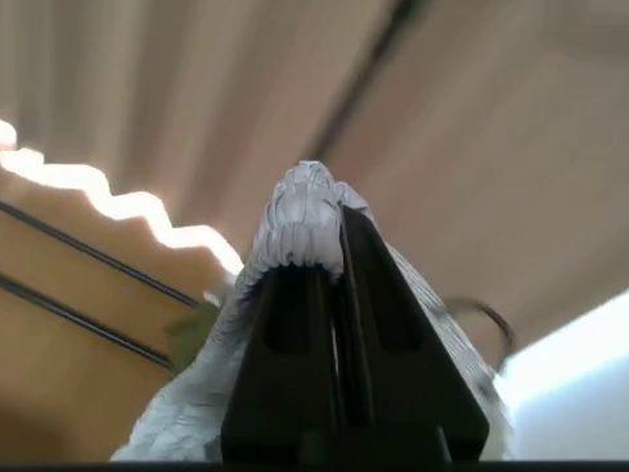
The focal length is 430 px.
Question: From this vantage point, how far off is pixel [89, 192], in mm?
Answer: Around 987 mm.

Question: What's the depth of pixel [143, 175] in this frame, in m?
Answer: Around 1.024 m.

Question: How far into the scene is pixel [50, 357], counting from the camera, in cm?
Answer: Around 74.5 cm.

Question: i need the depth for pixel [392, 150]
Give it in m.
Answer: Around 0.925 m.

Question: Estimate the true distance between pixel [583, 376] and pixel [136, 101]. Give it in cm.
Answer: Around 111.0 cm.

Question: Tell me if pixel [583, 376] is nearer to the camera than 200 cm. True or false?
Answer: True.

